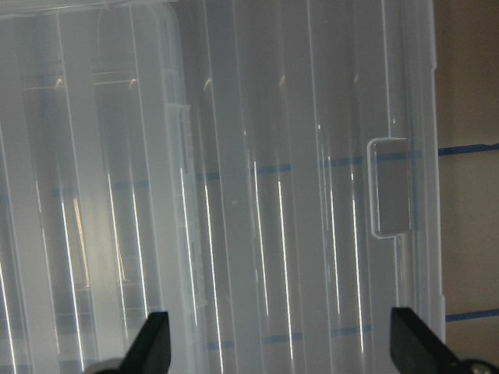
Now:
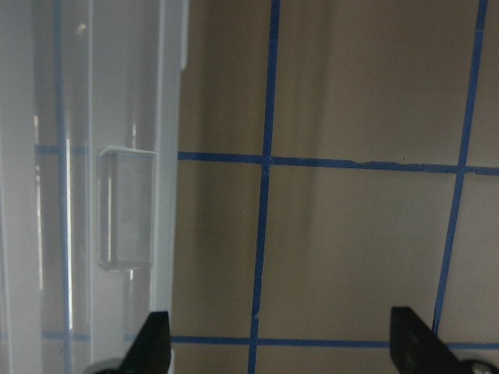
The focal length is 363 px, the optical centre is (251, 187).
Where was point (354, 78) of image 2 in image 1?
[475, 74]
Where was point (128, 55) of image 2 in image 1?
[286, 85]
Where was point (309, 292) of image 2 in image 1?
[462, 268]
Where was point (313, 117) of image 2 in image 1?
[445, 112]
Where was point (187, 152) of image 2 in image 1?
[343, 158]
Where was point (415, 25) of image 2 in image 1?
out of view
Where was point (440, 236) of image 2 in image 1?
out of view
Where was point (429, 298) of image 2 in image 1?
out of view
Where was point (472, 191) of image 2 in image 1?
out of view
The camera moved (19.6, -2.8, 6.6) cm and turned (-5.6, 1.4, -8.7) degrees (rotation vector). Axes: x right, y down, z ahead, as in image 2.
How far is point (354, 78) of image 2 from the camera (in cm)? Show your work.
Match in image 1: (475, 74)
Lens distortion: small
Corrected for the turn = (475, 74) rotated by (5.6, -1.4, 8.7) degrees = (487, 72)
Parallax in x = 487 − 354 = 133 px
Pixels from centre = 487 − 251 = 236 px
Depth = (focal length × move right − pixels from centre × move ahead) / parallax = (363 × 19.6 − 236 × 6.6) / 133 = (7114.8 − 1557.6) / 133 = 5557.2 / 133 = 41.8 cm
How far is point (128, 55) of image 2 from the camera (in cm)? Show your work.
Match in image 1: (286, 85)
Lens distortion: small
Corrected for the turn = (286, 85) rotated by (5.6, -1.4, 8.7) degrees = (296, 52)
Parallax in x = 296 − 128 = 168 px
Pixels from centre = 296 − 251 = 45 px
Depth = (focal length × move right − pixels from centre × move ahead) / parallax = (363 × 19.6 − 45 × 6.6) / 168 = (7114.8 − 297) / 168 = 6817.8 / 168 = 40.6 cm
